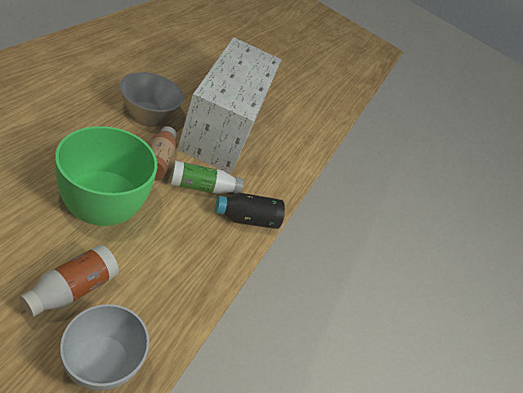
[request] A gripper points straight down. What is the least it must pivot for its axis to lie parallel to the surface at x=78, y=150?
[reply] Approx. 5 degrees.
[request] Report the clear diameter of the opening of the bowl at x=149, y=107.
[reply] Approx. 4.3 inches.
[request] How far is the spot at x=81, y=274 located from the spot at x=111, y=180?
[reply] Approx. 8.3 inches.
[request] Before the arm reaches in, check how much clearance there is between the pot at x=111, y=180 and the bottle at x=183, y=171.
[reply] Approx. 1.8 inches.
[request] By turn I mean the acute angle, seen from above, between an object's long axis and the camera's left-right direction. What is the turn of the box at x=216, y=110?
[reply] Approx. 76 degrees.
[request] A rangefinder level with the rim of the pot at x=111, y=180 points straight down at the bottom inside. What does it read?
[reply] Approx. 3.3 inches.
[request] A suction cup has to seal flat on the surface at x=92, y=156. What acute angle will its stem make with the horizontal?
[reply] Approx. 12 degrees.
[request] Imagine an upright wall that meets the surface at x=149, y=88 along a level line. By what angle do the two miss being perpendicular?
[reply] Approx. 66 degrees.
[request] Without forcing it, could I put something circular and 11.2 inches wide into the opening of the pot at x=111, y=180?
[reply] No.
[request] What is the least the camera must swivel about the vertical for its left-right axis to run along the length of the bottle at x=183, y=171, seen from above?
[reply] Approx. 4 degrees.
